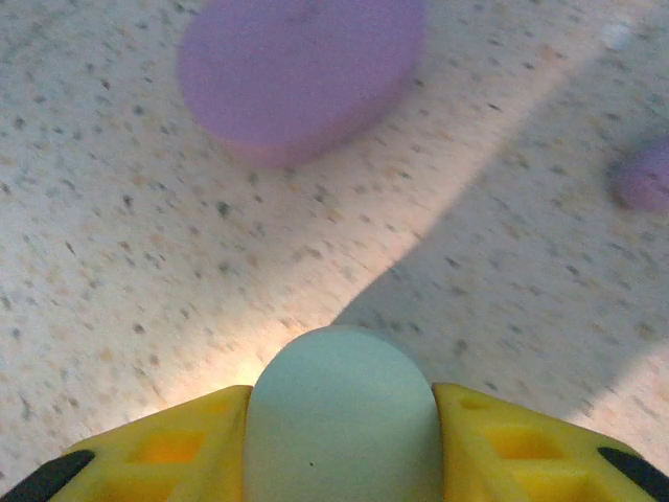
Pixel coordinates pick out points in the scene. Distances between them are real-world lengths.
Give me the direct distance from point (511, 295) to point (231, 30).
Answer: Roughly 9.3 centimeters.
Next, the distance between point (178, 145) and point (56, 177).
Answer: Roughly 3.7 centimeters.
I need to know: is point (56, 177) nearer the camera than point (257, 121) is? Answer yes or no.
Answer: No.
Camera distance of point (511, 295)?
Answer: Roughly 10.6 centimeters.
